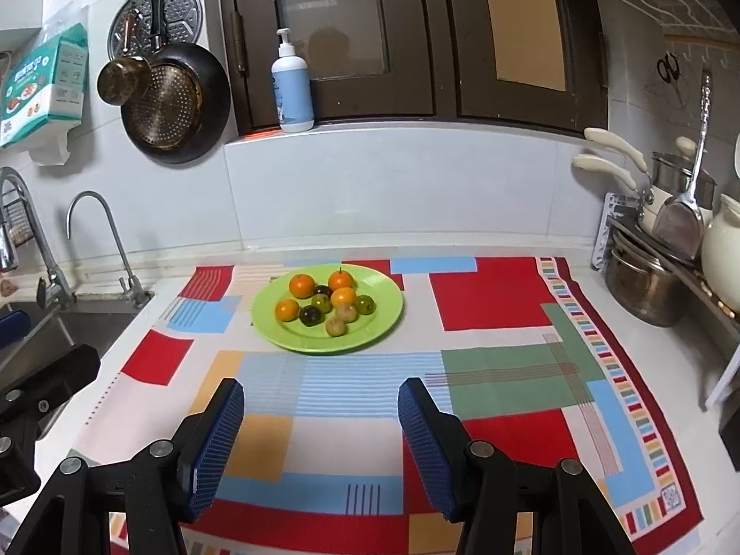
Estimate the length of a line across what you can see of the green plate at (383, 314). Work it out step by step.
Real size ≈ 21.9 cm
Edges: (250, 309), (403, 309)
Apparent size = 403 - 250 = 153 px
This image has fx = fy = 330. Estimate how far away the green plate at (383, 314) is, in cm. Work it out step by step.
Depth = focal length * real size / apparent size = 330 * 21.9 / 153 = 47.2 cm
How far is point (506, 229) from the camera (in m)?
0.525
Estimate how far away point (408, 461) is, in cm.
27.1
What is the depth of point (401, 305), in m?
0.445
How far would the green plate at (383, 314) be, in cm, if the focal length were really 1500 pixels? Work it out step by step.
Depth = focal length * real size / apparent size = 1500 * 21.9 / 153 = 214.7 cm
